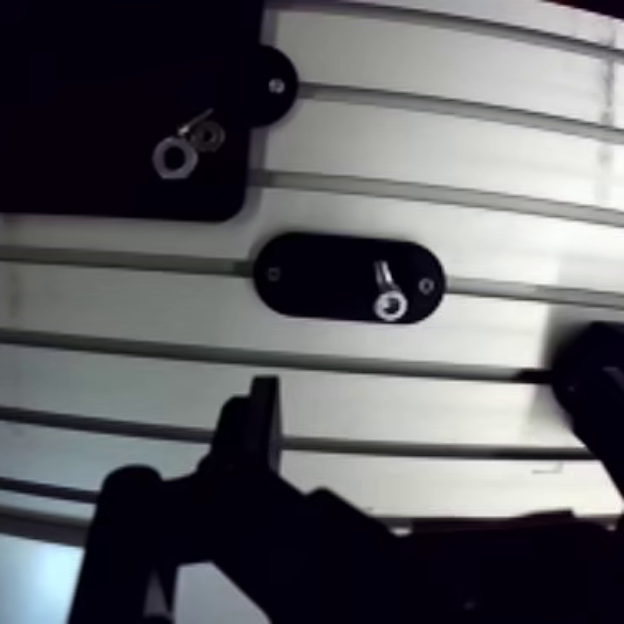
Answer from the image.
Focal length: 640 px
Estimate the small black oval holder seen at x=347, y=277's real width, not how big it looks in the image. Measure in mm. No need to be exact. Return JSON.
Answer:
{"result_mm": 44}
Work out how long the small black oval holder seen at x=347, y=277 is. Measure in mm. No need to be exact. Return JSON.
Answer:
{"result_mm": 107}
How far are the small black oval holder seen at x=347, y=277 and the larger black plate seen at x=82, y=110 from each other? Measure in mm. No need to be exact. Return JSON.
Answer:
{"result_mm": 174}
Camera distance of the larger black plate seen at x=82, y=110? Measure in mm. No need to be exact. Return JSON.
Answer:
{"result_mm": 320}
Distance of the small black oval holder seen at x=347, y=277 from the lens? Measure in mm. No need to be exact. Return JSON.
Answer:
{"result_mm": 340}
